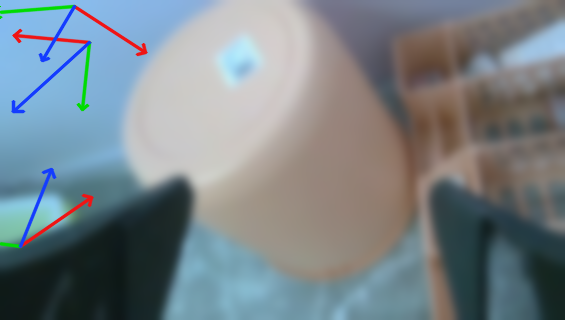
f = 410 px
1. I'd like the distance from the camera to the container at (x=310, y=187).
~31.6 cm
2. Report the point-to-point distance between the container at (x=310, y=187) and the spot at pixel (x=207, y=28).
~17.4 cm
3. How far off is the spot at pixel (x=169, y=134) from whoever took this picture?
~33.0 cm
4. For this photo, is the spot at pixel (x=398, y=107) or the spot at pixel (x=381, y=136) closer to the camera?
The spot at pixel (x=381, y=136)
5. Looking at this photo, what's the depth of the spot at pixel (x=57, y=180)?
~83.9 cm
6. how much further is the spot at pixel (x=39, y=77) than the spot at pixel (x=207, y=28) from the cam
~21.8 cm
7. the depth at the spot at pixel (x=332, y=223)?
~36.5 cm
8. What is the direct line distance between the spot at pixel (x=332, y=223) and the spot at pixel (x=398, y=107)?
~23.1 cm
